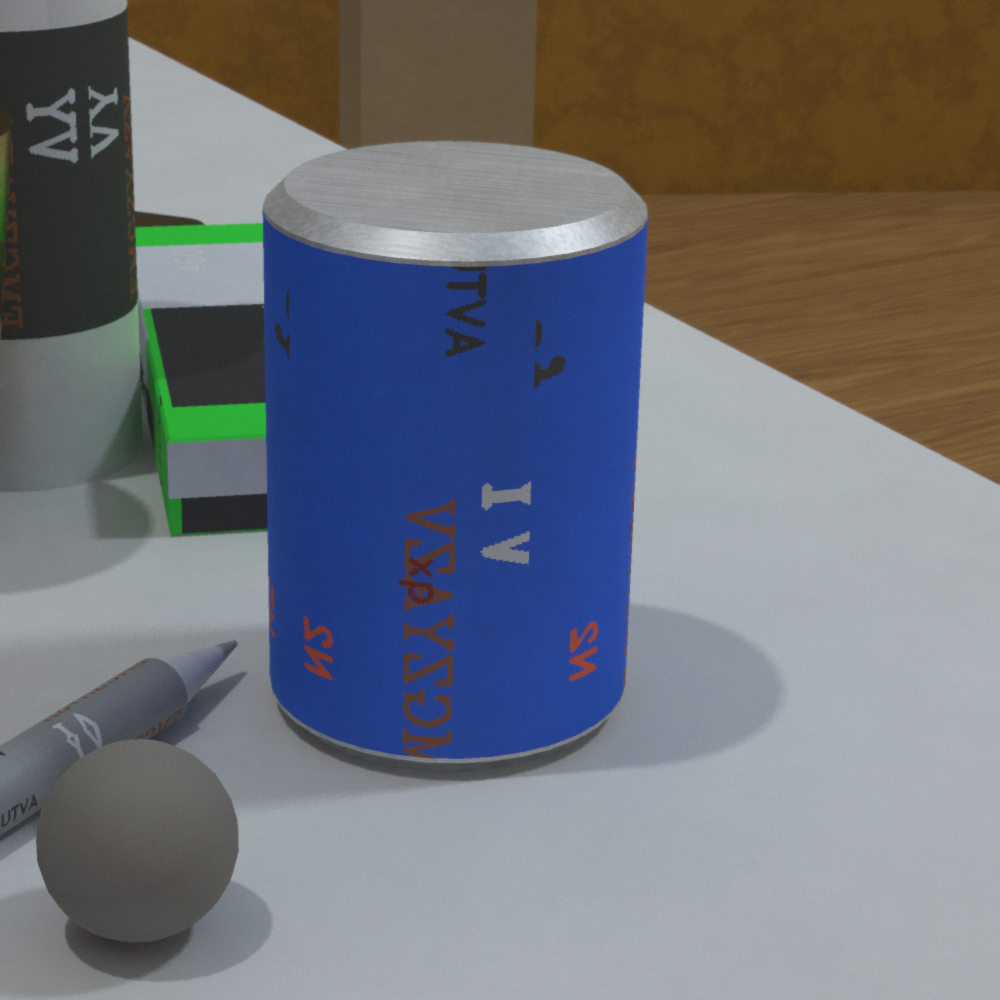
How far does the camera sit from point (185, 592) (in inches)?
21.65

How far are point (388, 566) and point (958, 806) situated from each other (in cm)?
12.0

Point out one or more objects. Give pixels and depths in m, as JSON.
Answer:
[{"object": "can", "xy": [451, 448], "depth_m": 0.445}]

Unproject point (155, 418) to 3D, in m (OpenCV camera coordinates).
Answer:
(-0.087, -0.021, 0.611)

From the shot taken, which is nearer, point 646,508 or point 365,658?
point 365,658

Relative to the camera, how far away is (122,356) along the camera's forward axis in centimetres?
60.7

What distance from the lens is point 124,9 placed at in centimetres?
58.4

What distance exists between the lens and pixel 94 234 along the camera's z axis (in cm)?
58.7

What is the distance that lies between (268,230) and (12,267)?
0.144 m

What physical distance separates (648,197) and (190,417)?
10.931 feet

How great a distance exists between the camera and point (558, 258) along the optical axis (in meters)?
0.437

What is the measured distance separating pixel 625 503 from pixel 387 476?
5.3 cm

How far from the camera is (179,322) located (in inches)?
25.50

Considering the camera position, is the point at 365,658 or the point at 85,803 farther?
the point at 365,658

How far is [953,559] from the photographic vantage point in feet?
1.893

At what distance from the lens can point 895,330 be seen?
3280mm

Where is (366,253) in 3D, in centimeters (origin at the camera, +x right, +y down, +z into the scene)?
(-2.4, -4.4, 43.4)

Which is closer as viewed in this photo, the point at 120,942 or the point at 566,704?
the point at 120,942
